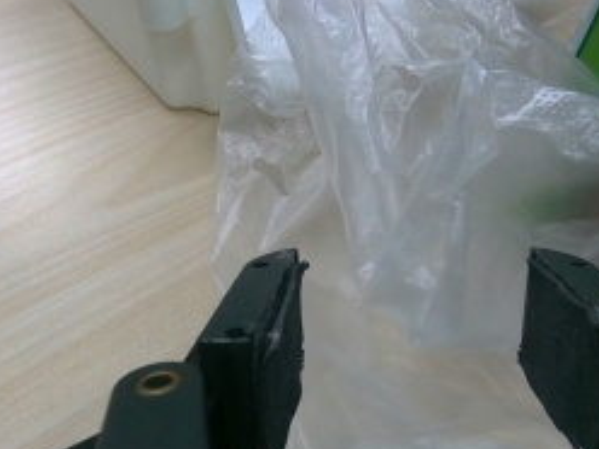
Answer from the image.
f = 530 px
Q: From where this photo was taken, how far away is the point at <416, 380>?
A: The distance from the camera to the point at <416, 380> is 174mm.
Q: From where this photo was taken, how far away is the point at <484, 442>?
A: The distance from the camera to the point at <484, 442> is 158mm.
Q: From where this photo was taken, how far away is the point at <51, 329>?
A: The distance from the camera to the point at <51, 329> is 193mm.
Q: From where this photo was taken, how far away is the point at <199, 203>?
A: The distance from the camera to the point at <199, 203> is 232mm.
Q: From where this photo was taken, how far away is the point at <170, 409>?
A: The distance from the camera to the point at <170, 409> is 64mm.
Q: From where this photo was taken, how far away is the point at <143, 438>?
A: The distance from the camera to the point at <143, 438> is 60mm.
